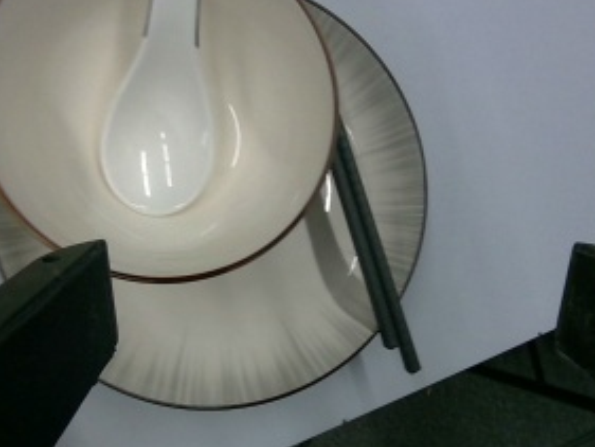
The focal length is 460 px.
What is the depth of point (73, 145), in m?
0.18
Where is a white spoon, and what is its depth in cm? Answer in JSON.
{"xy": [157, 147], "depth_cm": 18.3}
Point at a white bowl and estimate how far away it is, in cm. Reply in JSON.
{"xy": [58, 39], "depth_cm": 15.8}
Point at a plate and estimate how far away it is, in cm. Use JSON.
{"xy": [236, 337], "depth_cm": 21.3}
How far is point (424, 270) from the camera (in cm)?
24.2
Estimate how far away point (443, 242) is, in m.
0.24
